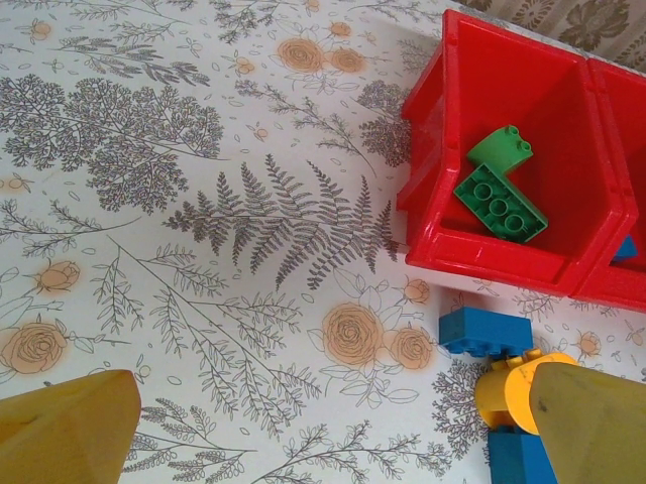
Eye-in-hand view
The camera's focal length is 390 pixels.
Question: If this photo were mirrored horizontally, on which side of the gripper would the blue lego at (x=480, y=333) appear, right or left?
Answer: left

Question: In a right-to-left scan of the image, is the blue lego at (x=480, y=333) met after or before the midpoint?
Answer: before

Question: Reading the photo as a north-up map, which of the blue lego at (x=480, y=333) or the green lego at (x=490, y=196) would you reach first when walking in from its southern edge?
Answer: the blue lego

Question: Suppose the image is mirrored across its horizontal midline. Is the green lego at (x=490, y=196) then left or right of centre?
Answer: right

